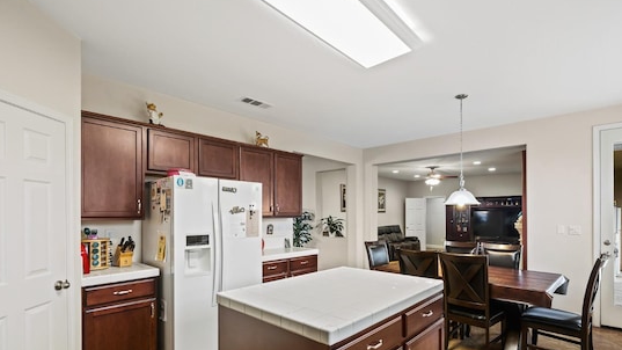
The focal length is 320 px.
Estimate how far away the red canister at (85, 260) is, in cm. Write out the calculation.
Edges: (82, 242), (85, 274)
Real size ≈ 26.0 cm
Size in the image = sqrt((85 - 82)^2 + (274 - 242)^2) = 32 px
Distance from the camera = focal length * real size / size in the image = 320 * 26.0 / 32 = 260.0 cm
